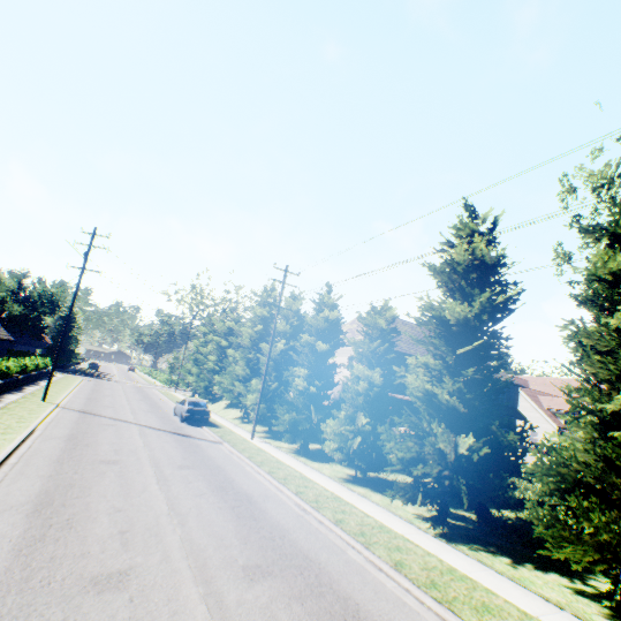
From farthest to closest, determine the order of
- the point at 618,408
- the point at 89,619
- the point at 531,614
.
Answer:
the point at 618,408
the point at 531,614
the point at 89,619

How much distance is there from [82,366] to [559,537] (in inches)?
3481

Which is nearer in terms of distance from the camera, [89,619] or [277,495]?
[89,619]

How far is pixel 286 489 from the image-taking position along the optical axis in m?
13.4

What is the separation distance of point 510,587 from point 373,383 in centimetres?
970

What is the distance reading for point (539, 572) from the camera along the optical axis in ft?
32.9

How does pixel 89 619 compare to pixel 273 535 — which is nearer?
pixel 89 619

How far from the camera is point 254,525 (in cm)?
967

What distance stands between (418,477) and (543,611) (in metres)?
6.46

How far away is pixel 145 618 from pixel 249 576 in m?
2.22

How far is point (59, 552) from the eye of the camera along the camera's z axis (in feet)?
22.2

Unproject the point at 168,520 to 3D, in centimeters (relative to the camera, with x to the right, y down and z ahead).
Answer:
(-357, 531, 906)

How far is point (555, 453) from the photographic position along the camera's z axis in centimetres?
1037

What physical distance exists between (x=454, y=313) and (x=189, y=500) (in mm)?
10593

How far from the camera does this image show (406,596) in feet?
24.4

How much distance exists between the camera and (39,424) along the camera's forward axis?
17089mm

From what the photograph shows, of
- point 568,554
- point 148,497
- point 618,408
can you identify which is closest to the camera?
point 568,554

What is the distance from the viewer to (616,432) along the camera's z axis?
820 centimetres

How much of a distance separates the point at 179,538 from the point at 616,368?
11.0m

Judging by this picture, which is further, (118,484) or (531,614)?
(118,484)

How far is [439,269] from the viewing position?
48.8 ft

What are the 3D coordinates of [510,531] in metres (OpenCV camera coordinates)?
(7.42, 8.23, 13.19)

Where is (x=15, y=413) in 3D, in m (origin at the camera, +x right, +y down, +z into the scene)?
(-14.67, 5.18, 18.23)
